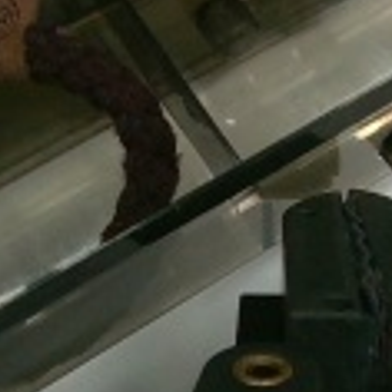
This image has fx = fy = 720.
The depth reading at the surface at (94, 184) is 0.160 m.
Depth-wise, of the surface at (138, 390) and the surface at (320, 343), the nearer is the surface at (320, 343).
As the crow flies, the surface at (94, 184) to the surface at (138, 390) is 0.046 m.
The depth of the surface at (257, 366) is 0.071 m.
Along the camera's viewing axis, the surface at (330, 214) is 0.091 m out.
